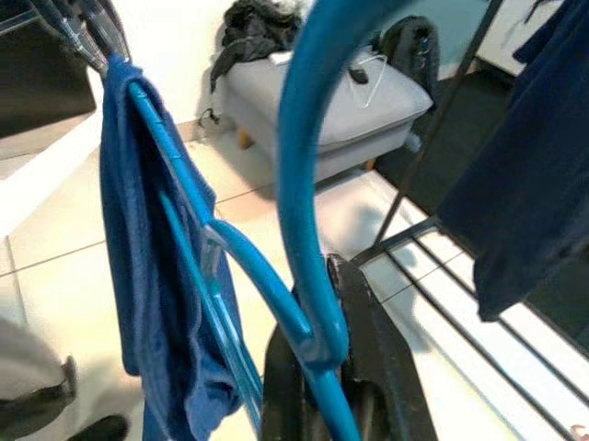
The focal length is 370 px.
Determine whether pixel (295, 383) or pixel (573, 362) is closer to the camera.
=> Weighing pixel (295, 383) against pixel (573, 362) for camera distance, the nearer is pixel (295, 383).
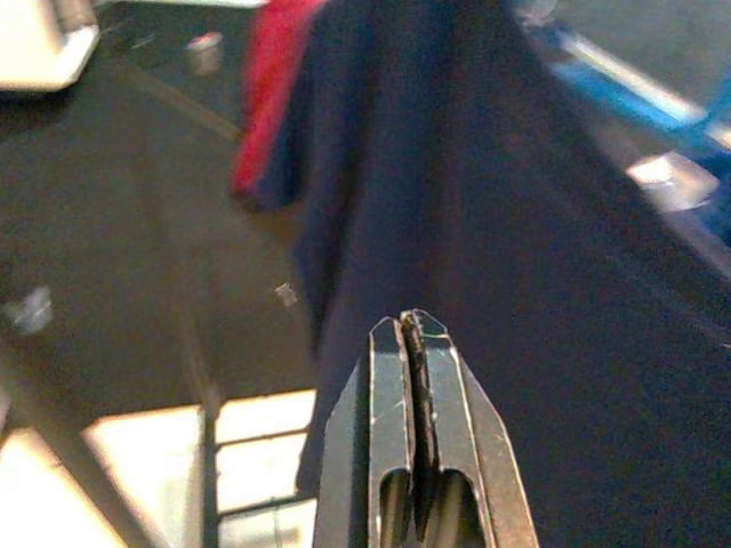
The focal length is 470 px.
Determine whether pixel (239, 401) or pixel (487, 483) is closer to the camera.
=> Weighing pixel (239, 401) against pixel (487, 483) for camera distance, the nearer is pixel (487, 483).
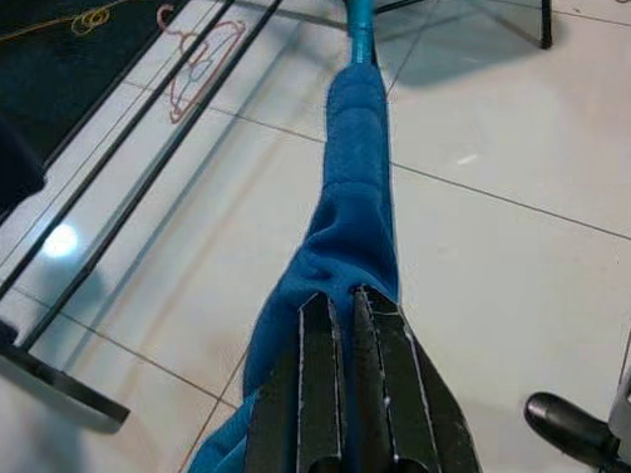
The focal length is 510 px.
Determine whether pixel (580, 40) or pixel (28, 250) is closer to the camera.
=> Weighing pixel (580, 40) against pixel (28, 250) for camera distance, the nearer is pixel (28, 250).
